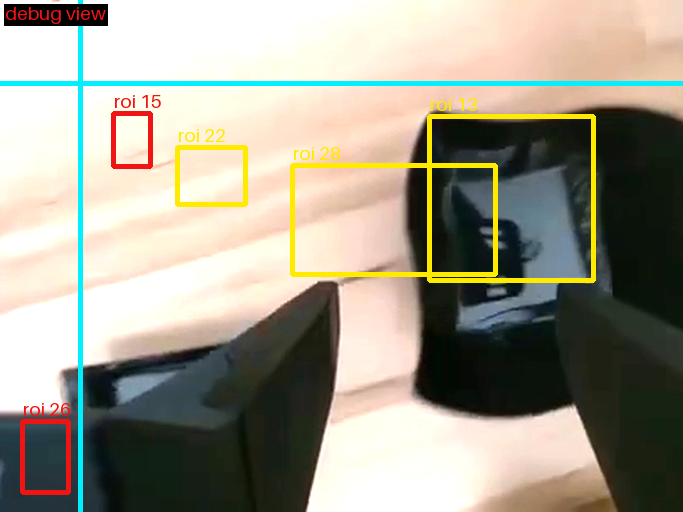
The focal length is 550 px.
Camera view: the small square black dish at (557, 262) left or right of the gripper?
right

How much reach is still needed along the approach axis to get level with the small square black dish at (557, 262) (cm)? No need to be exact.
7

